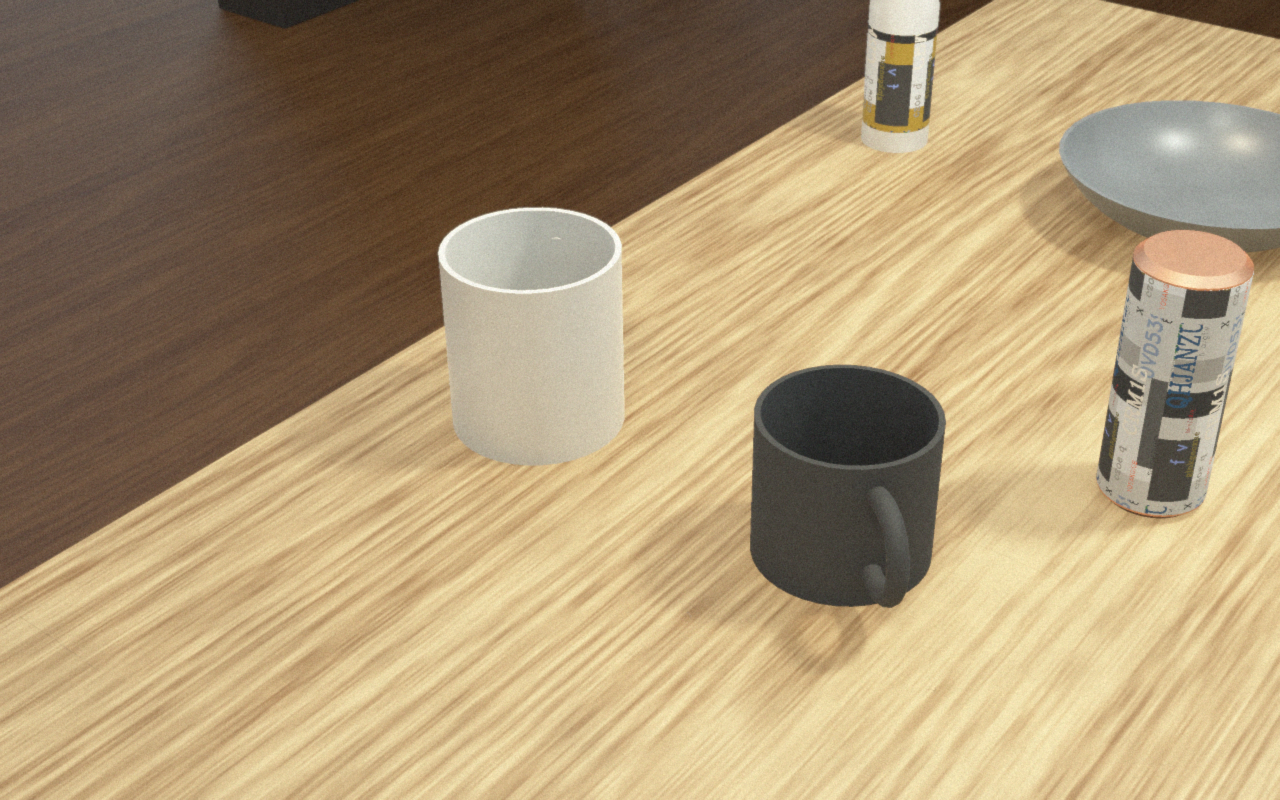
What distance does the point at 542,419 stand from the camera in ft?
2.79

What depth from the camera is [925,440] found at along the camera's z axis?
78.6cm

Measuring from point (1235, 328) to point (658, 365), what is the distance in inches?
12.44

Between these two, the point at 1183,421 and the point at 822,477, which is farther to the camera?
the point at 1183,421

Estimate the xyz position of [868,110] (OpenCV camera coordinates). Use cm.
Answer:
(15.9, -20.2, 117.5)

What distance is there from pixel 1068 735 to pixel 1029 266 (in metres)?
0.41

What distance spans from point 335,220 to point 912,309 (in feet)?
6.73

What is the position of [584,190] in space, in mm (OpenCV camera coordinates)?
(-99, -372, 3000)

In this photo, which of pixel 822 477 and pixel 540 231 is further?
pixel 540 231

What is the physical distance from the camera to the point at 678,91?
3373 millimetres

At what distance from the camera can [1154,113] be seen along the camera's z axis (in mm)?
1143

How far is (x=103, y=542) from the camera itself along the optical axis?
32.08 inches

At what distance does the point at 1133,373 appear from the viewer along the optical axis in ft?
2.58

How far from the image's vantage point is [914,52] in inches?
44.84

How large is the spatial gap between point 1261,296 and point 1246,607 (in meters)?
0.30

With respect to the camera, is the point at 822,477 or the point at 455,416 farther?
the point at 455,416

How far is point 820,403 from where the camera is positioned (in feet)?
2.65
